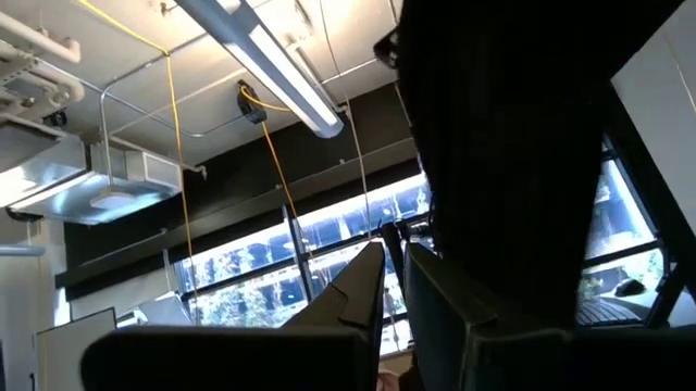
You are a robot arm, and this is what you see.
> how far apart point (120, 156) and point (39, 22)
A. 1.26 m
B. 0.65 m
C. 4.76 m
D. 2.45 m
A
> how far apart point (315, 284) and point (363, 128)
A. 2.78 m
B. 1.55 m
B
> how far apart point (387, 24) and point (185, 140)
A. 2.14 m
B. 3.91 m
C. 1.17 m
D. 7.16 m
A
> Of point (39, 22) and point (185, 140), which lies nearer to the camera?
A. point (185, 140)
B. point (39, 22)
B
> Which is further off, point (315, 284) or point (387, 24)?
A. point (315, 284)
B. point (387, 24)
A
